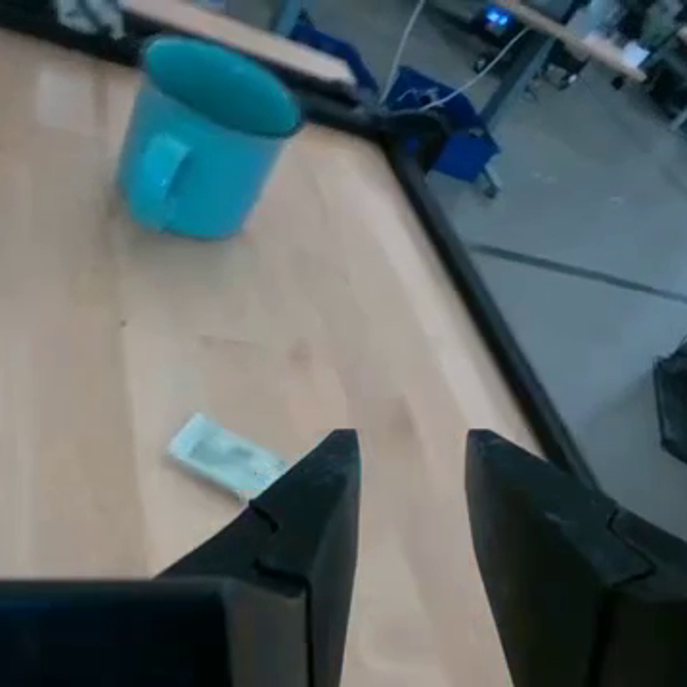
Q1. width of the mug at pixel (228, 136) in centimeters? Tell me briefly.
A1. Approximately 9.3 centimetres.

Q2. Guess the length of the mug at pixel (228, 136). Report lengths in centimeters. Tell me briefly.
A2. Approximately 13.4 centimetres.

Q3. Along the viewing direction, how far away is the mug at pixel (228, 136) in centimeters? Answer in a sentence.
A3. The depth is 37.0 centimetres.

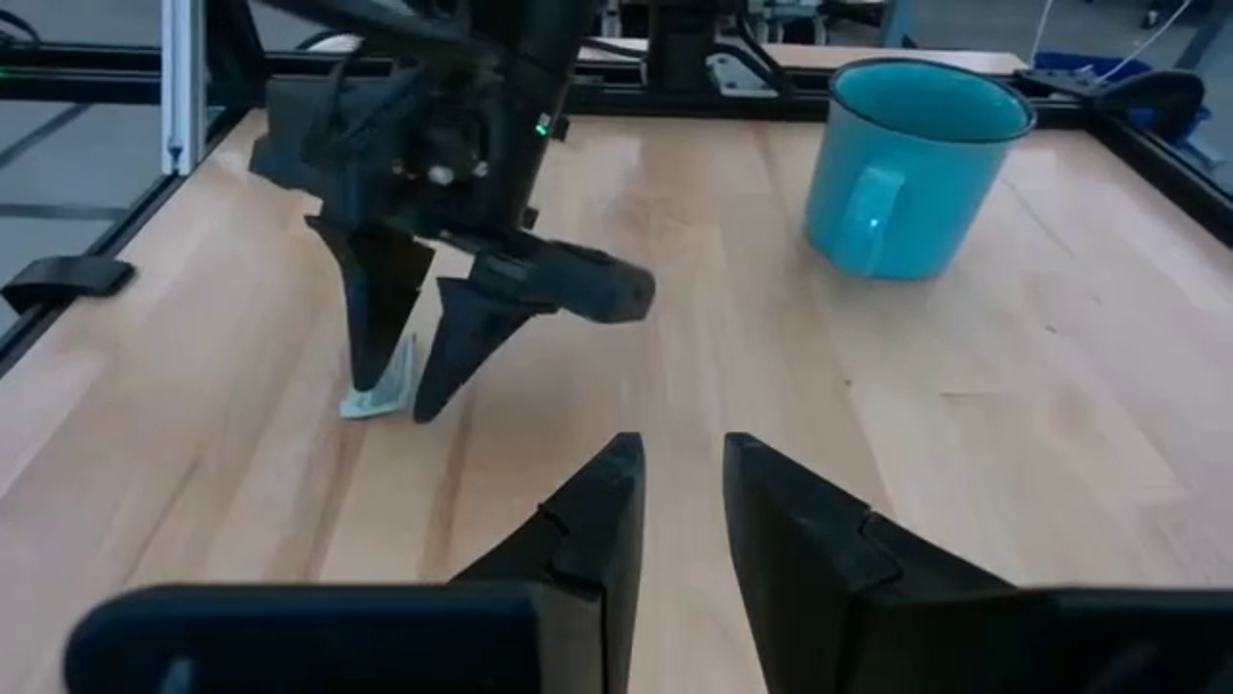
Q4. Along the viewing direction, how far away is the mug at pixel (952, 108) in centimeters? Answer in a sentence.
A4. The depth is 36.9 centimetres.

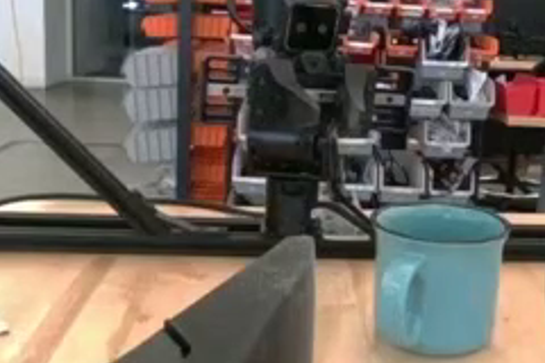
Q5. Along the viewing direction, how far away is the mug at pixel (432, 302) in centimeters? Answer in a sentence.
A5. The depth is 54.7 centimetres.

